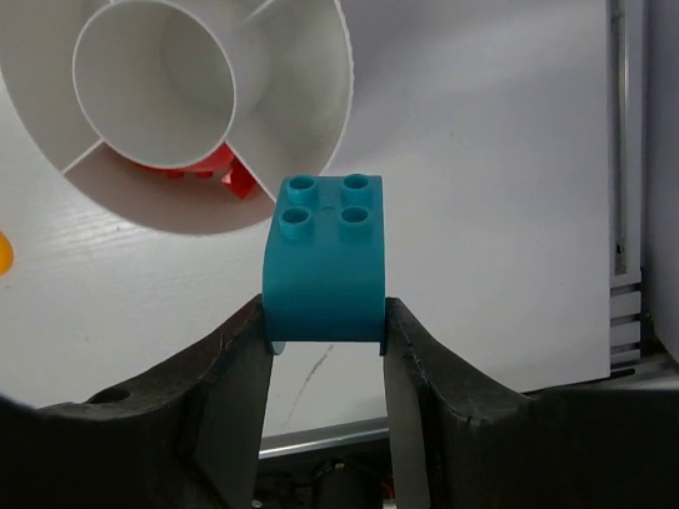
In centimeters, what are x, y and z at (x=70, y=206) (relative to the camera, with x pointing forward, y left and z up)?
(33.7, 18.5, 3.3)

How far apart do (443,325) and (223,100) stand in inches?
8.96

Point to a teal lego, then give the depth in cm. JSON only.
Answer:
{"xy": [324, 262], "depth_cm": 13.1}

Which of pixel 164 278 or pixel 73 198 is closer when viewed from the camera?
pixel 73 198

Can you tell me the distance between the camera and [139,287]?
367 millimetres

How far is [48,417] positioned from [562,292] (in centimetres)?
37.3

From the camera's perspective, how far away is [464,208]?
0.332 meters

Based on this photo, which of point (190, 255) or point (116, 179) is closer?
point (116, 179)

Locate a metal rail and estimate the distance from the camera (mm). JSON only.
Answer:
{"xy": [620, 199], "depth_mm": 343}

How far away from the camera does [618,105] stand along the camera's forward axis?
306 millimetres

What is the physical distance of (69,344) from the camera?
394 millimetres

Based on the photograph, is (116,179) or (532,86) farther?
(532,86)

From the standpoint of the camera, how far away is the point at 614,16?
0.931 ft

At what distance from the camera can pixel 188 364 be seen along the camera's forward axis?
0.092 meters

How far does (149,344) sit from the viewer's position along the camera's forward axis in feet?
1.289

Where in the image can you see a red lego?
(204, 171)

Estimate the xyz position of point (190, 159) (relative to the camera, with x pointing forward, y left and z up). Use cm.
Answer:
(19.7, 6.0, 3.8)

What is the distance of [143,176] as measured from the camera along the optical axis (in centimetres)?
25.8

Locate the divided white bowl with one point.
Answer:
(338,61)

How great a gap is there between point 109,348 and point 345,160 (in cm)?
24.5

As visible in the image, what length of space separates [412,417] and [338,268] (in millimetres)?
58
